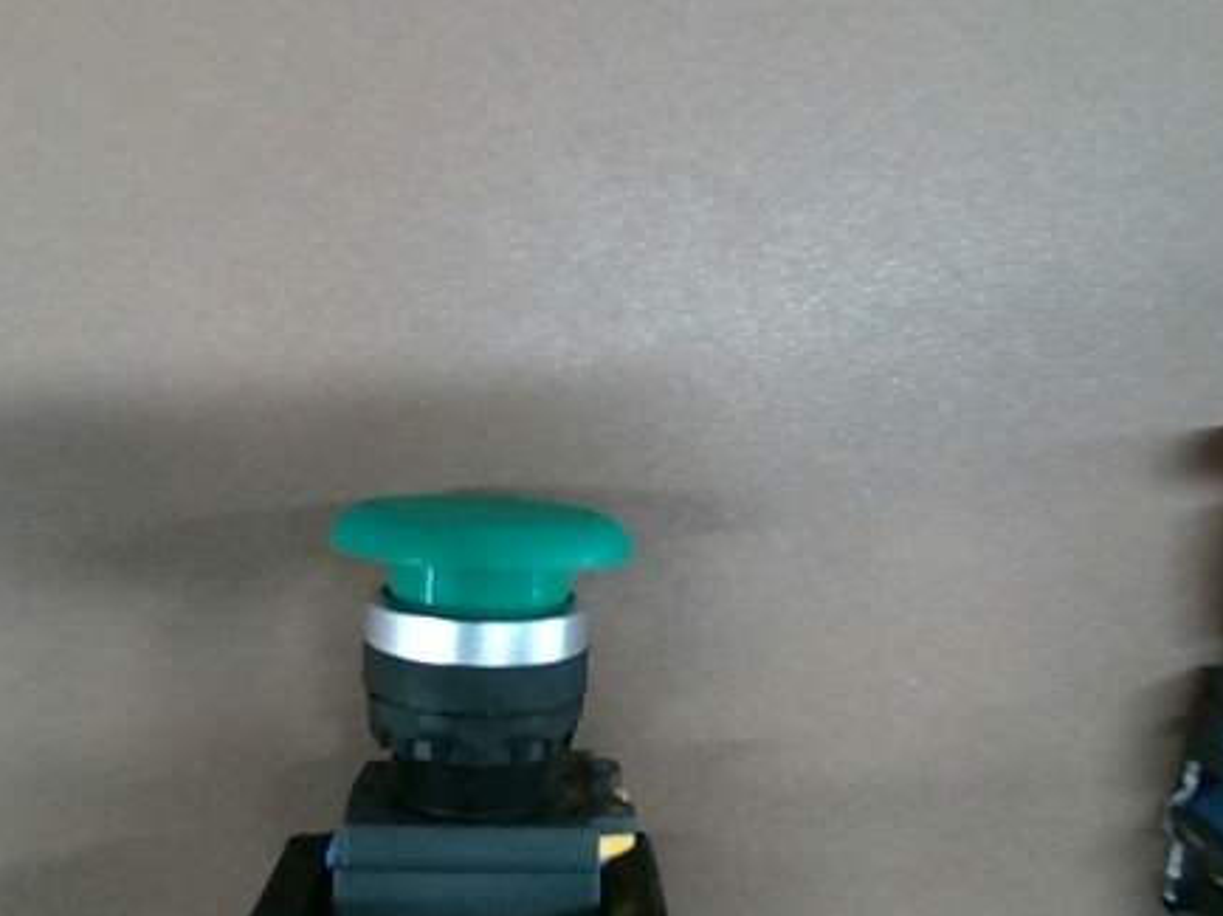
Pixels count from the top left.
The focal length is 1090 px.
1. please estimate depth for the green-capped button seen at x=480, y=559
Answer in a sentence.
The distance from the camera to the green-capped button seen at x=480, y=559 is 13.0 centimetres.
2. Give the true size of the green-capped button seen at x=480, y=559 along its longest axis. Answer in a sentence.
The longest visible dimension of the green-capped button seen at x=480, y=559 is 3.4 centimetres.
